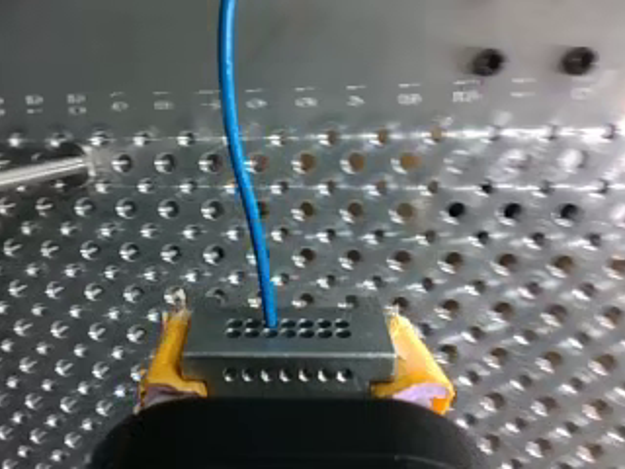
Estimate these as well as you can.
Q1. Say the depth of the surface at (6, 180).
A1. 8.1 inches

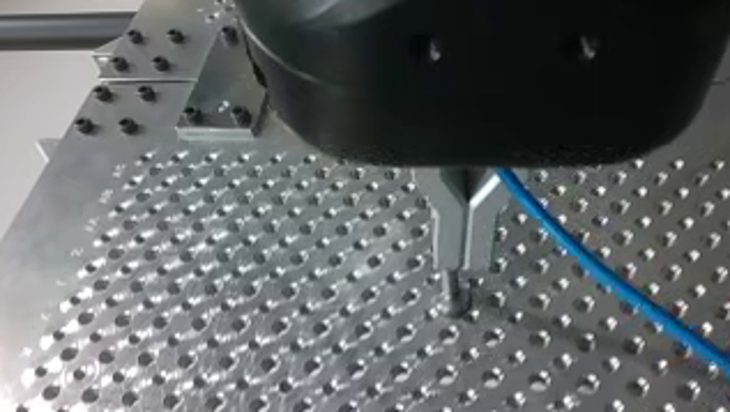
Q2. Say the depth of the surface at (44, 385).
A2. 13.2 inches

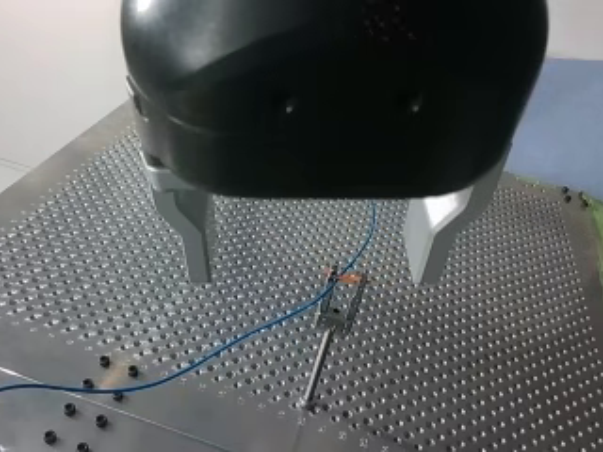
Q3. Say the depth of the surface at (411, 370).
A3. 24.2 inches

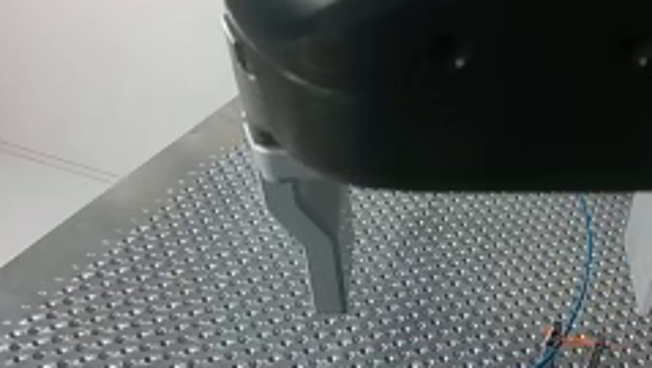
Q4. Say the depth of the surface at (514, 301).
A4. 28.2 inches

